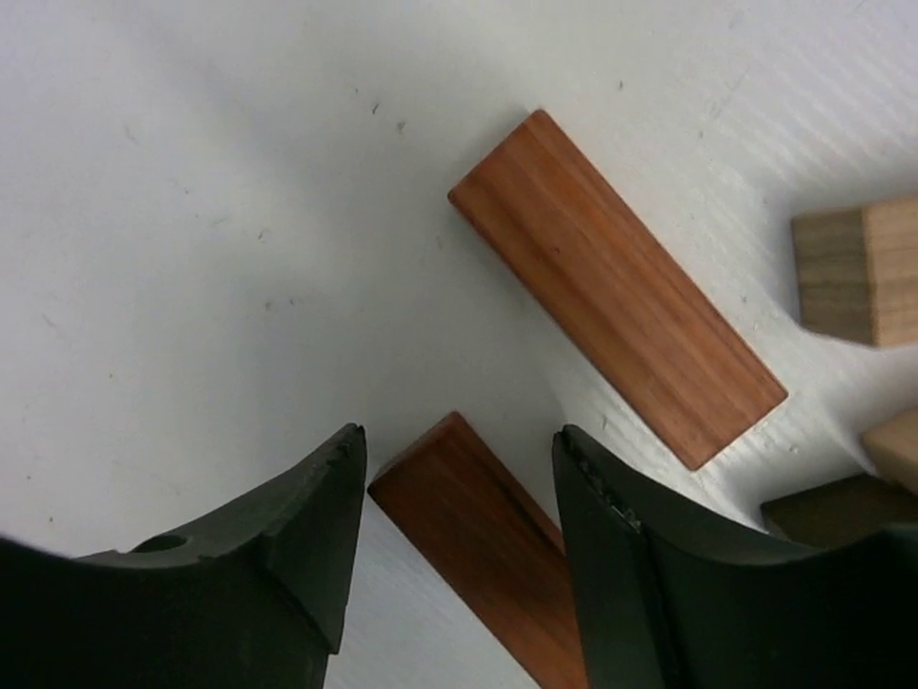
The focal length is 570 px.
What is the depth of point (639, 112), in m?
0.14
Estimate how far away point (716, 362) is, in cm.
12.9
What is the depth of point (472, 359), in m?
0.15
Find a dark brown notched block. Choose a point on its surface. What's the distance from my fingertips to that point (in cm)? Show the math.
Where the fingertips would meet: at (458, 437), depth ~ 14.9 cm
Dark brown notched block: at (540, 204), depth ~ 12.5 cm
Ahead = object depth - fingertip depth = 12.5 - 14.9 = -2.4 cm
Right of the fingertips ~ 1.8 cm
Down from the fingertips ~ -5.5 cm
Distance = sqrt(ahead**2 + right**2 + down**2) = sqrt((-2.4)**2 + 1.8**2 + (-5.5)**2) = 6.3 cm
